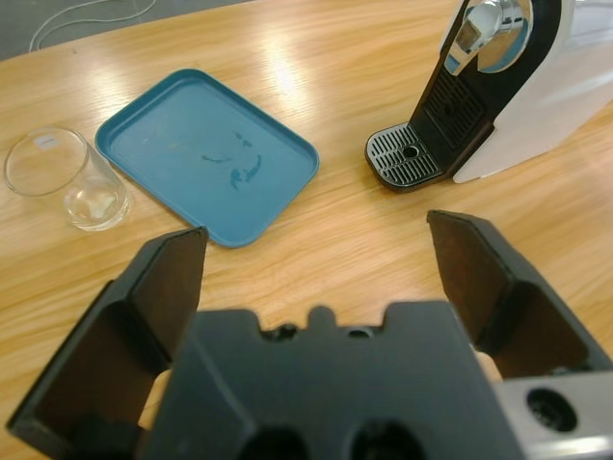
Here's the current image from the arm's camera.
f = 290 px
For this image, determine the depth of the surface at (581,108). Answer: It's about 0.296 metres away.
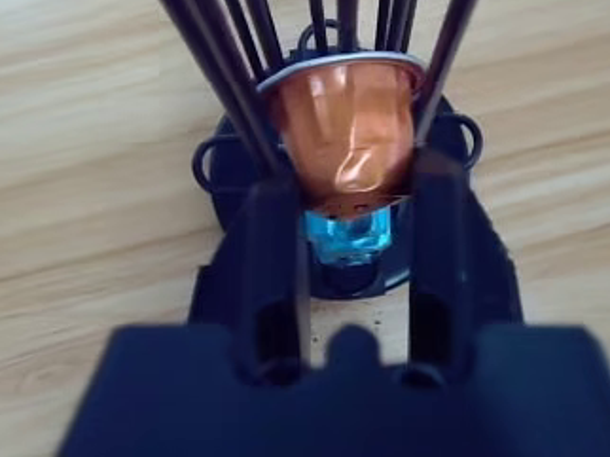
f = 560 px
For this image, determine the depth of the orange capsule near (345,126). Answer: It's about 0.102 metres away.
